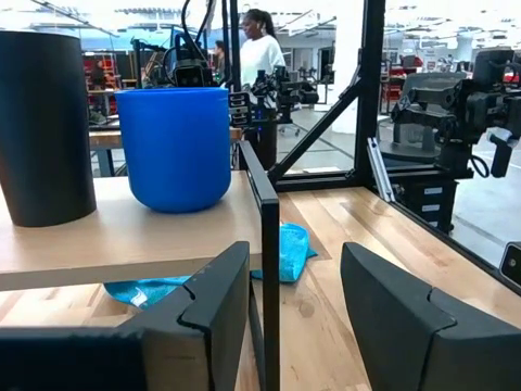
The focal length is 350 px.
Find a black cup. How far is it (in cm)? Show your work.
Position in the image: (17, 66)
Endpoints: (11, 32), (38, 226)
Apparent size = sqrt((38 - 11)^2 + (226 - 32)^2) = 196 px
True size ≈ 12.9 cm
Distance from the camera = focal length * true size / apparent size = 350 * 12.9 / 196 = 23.0 cm
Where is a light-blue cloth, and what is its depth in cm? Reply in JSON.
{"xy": [142, 292], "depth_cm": 39.7}
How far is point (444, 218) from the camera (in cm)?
88.5
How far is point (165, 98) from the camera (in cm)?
23.2
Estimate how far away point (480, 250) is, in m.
2.334
